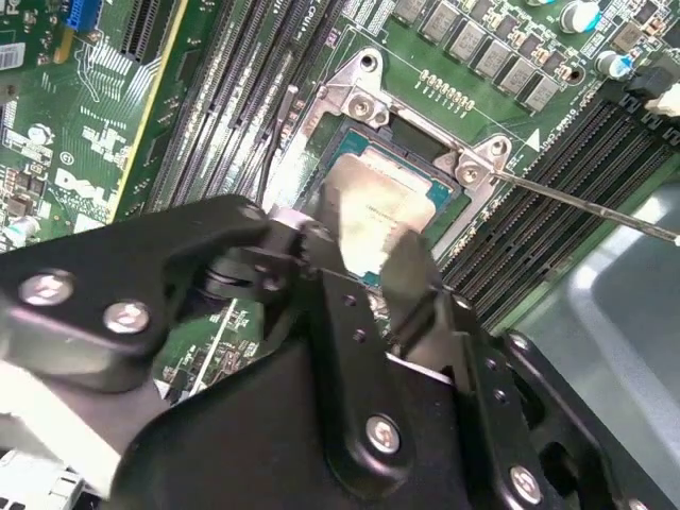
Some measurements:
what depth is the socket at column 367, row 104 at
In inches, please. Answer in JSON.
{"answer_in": 5.6}

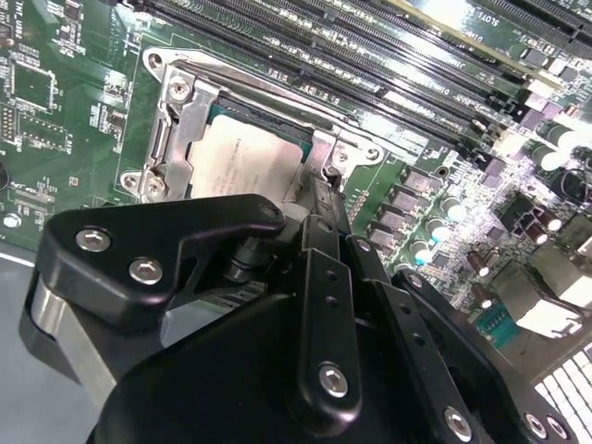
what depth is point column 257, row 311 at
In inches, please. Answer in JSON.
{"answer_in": 3.3}

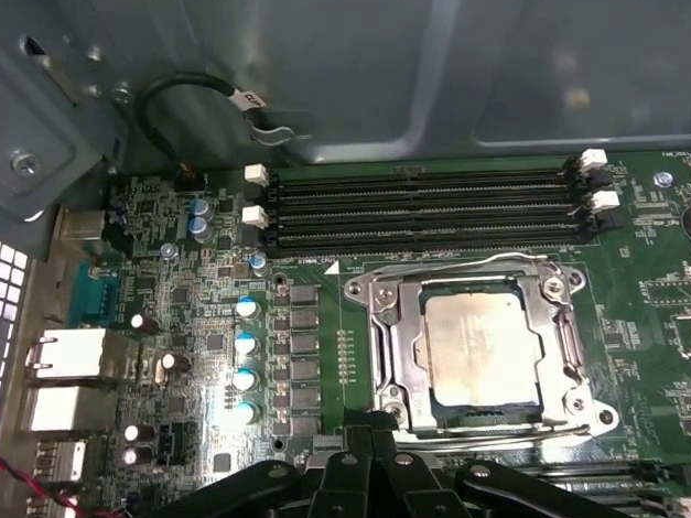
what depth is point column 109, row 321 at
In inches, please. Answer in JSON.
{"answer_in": 7.2}

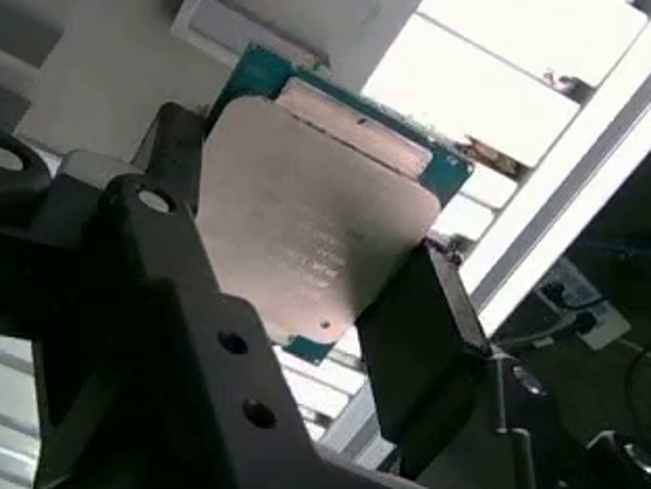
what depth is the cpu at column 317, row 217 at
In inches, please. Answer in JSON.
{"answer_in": 5.9}

